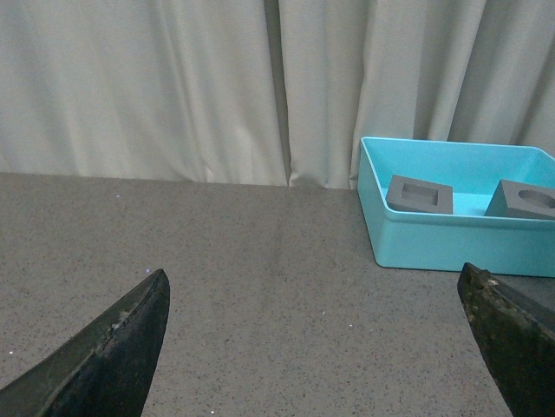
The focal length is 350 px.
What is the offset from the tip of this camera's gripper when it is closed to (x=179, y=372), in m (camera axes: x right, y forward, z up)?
(-0.110, 0.253, -0.145)

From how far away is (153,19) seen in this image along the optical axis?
0.530m

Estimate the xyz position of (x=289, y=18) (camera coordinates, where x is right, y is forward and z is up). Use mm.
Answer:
(18, 497, 281)

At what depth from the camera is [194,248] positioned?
0.519 meters

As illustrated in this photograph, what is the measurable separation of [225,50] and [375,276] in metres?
0.416

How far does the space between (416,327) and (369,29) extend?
424 millimetres

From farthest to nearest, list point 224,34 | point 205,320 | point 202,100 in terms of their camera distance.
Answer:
point 202,100 > point 224,34 > point 205,320

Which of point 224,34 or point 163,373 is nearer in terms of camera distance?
point 163,373

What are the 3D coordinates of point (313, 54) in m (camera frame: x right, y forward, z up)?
(0.056, 0.525, 0.242)

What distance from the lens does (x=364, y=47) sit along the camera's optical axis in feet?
1.756

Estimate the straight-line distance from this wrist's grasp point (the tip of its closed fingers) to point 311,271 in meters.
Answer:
0.390

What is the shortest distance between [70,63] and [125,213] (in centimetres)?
26.3

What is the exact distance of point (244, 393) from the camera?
33.9 cm

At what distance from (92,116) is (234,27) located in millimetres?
305

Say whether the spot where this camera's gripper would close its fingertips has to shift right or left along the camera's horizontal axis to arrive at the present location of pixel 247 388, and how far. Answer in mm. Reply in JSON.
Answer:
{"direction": "left", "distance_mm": 40}

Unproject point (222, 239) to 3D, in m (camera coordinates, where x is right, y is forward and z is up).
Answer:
(-0.085, 0.539, -0.040)

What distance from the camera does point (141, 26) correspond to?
53.1 centimetres

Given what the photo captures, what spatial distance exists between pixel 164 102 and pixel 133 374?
591 mm

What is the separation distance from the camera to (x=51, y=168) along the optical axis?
2.244 feet

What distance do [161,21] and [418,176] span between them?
0.519 metres

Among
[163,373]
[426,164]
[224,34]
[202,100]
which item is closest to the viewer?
[163,373]

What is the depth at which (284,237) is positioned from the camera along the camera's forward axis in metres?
0.547

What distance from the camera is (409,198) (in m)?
0.511

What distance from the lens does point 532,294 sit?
0.461m

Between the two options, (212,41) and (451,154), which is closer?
(212,41)

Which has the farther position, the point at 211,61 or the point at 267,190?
the point at 267,190

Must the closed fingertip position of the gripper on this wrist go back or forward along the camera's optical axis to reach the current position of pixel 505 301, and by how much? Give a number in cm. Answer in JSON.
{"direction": "back", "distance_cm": 2.1}
